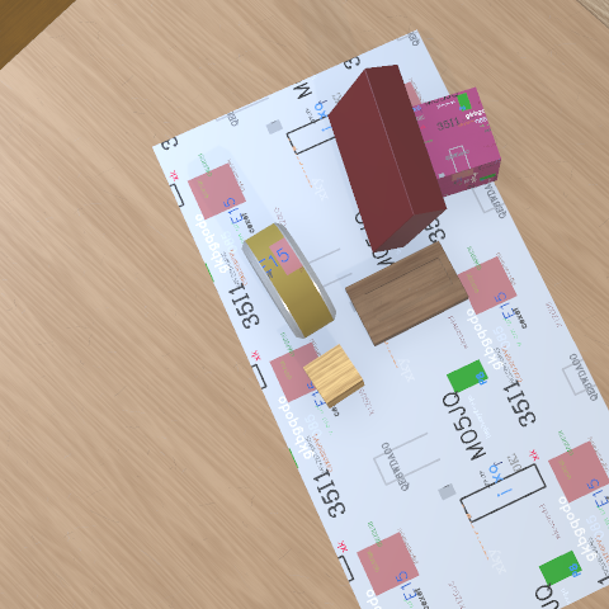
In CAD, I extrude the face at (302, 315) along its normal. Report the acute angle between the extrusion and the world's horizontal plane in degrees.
37°
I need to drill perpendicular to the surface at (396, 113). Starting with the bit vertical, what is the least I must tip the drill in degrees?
25°
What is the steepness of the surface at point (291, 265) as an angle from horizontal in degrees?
2°
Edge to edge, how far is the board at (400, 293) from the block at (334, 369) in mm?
23 mm
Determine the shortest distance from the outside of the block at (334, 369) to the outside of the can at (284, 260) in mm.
17 mm
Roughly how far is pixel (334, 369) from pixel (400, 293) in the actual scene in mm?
83 mm
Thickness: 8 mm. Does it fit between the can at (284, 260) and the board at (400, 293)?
Yes
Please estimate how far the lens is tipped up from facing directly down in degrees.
13°
